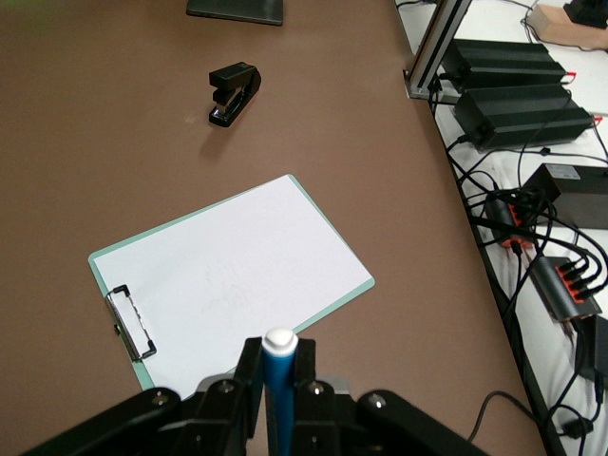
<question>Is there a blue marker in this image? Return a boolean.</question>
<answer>true</answer>
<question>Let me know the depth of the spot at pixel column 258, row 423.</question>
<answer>15.5 in</answer>
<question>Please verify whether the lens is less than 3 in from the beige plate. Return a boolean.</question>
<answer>can't see any beige plate</answer>
